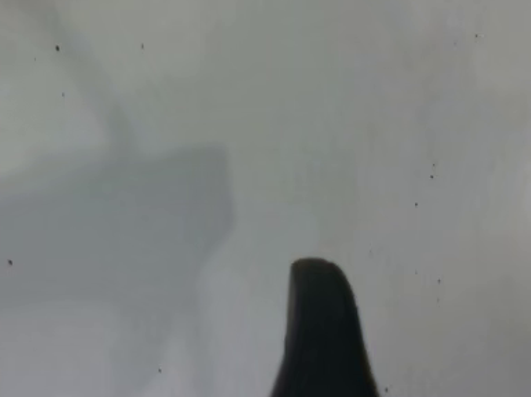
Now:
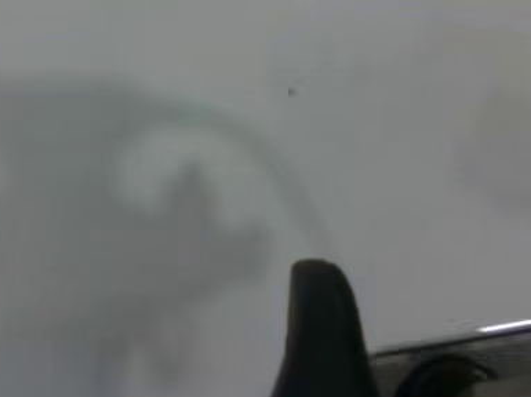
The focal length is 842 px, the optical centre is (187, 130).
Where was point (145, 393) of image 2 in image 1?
out of view
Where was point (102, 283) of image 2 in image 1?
out of view
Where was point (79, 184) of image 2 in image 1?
out of view
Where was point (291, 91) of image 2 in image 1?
out of view
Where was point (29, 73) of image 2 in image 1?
out of view
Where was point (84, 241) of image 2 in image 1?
out of view
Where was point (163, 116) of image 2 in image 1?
out of view
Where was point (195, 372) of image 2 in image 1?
out of view
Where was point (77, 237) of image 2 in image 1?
out of view
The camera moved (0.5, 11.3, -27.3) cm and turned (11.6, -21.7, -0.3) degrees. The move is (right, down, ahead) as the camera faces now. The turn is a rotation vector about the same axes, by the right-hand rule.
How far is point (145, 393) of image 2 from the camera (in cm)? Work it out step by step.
Match in image 1: out of view, so can't triangulate
Estimated depth: about 37.5 cm
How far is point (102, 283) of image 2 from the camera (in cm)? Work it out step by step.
Match in image 1: out of view, so can't triangulate
Estimated depth: about 37.5 cm
